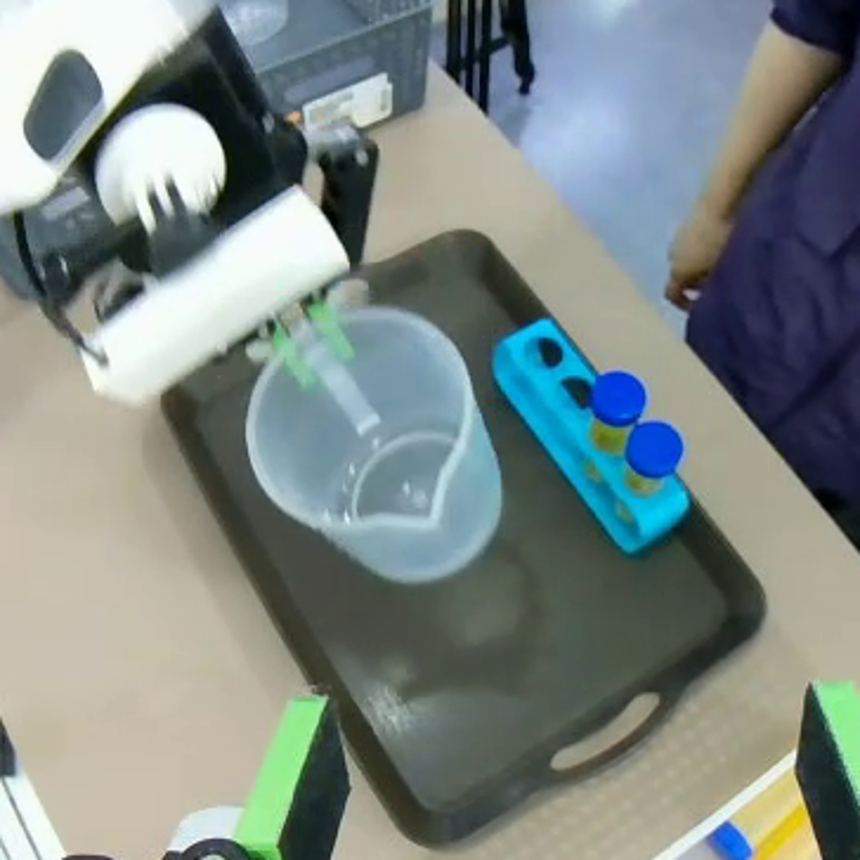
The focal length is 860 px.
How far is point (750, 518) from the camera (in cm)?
62.1
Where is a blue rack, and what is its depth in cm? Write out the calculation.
Location: (544, 379)
Edges: (512, 336), (665, 534)
Apparent size = √((665 - 512)² + (534 - 336)²) = 250 px
Real size ≈ 17.3 cm
Distance from the camera = focal length · real size / apparent size = 860 · 17.3 / 250 = 59.5 cm
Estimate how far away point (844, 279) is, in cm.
61.7
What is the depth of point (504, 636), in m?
0.57
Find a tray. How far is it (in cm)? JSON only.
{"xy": [492, 686], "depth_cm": 55.3}
